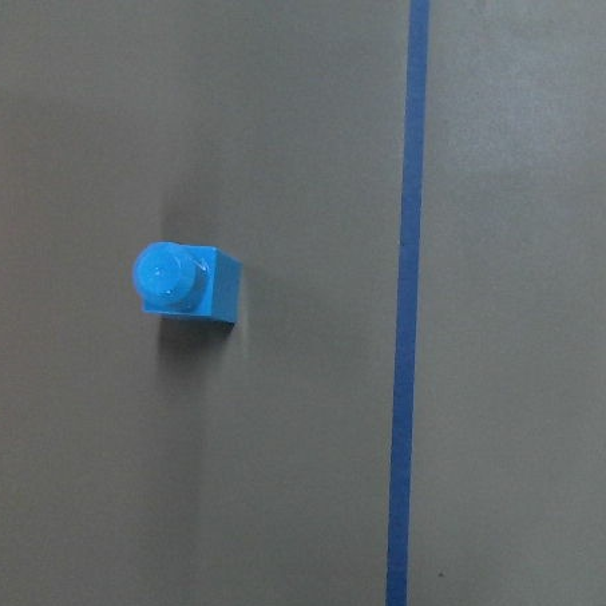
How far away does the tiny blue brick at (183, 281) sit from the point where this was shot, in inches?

10.1 in

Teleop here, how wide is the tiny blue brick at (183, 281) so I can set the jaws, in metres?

0.032 m

